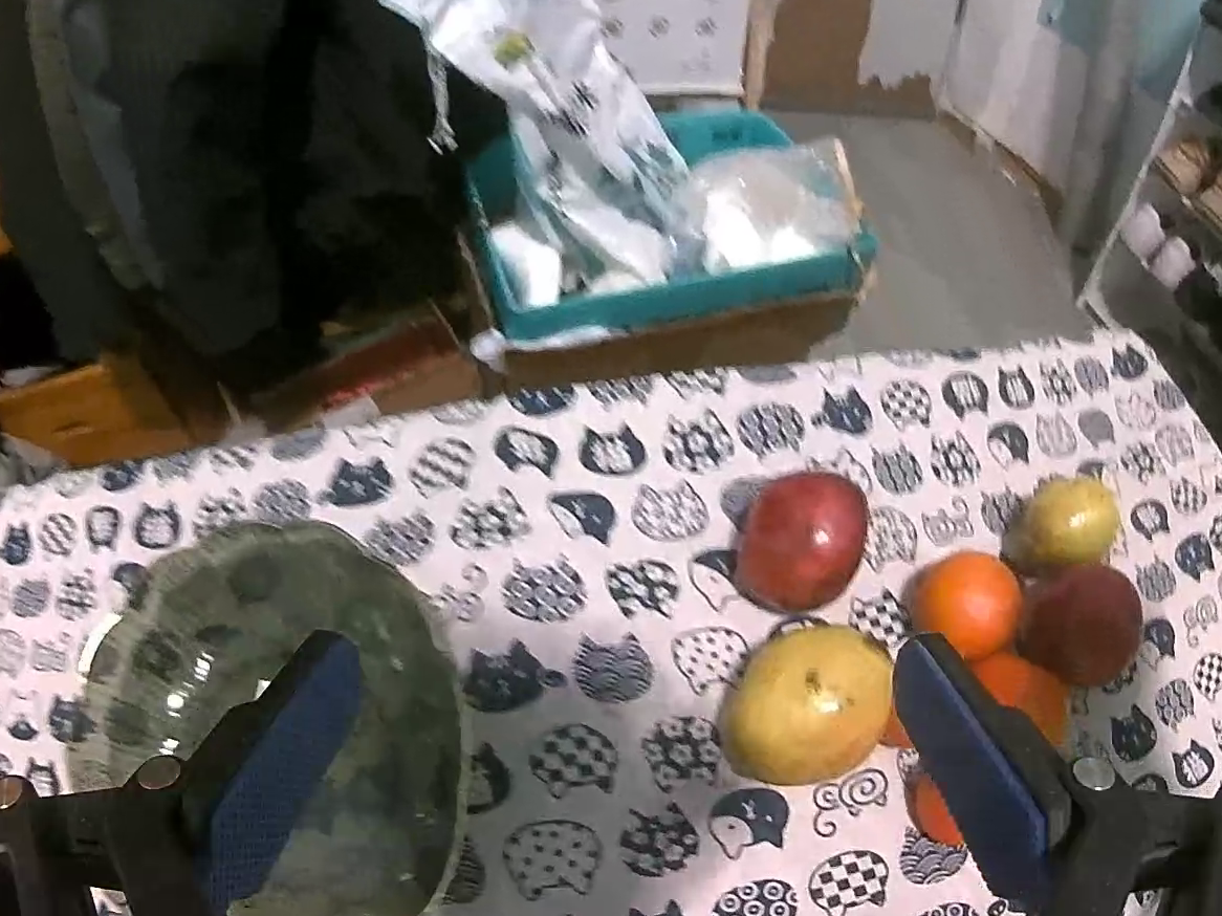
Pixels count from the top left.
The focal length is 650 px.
Prompt: Measure the width of the dark red apple at (806, 525) from the image. Give it in cm. No need to be exact. Leave out the unit.
Response: 6

Prompt: Compute the depth of the dark red apple at (806, 525) in camera coordinates. Give it in cm. No need to be exact. Leave out the unit.
Response: 29

